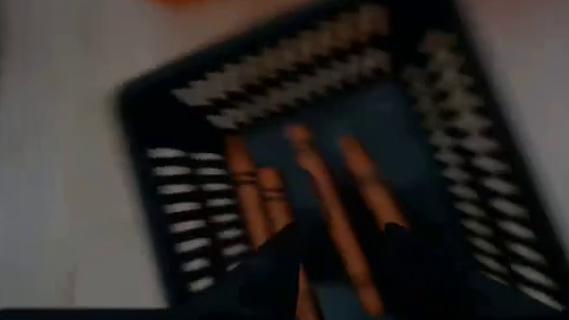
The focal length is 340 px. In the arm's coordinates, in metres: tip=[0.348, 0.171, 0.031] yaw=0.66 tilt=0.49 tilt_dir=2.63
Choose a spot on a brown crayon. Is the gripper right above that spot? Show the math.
Brown crayon: pixel (344, 239)
Where the gripper would land: (355, 228)
Error right in the image ≈ -0.004 m
Error up in the image ≈ -0.004 m
Image right, in the arm's axes = (cos(yaw), sin(yaw)) = (cos(0.66), sin(0.66)) = (0.790, 0.613)
Image up, in the arm's axes = (-sin(yaw), cos(yaw)) = (-0.613, 0.790)
Move = error right * image right + error up * image up = -0.004 * (0.790, 0.613) + (-0.004) * (-0.613, 0.790) = (-0.001, -0.006) m
Goal = tip + move = (0.348, 0.171) + (-0.001, -0.006) = (0.347, 0.165) m
Length of the move = sqrt((-0.001)^2 + (-0.006)^2) = 0.006 m
Lined up (within 0.02 m)? 0.006 < 0.02, so yes
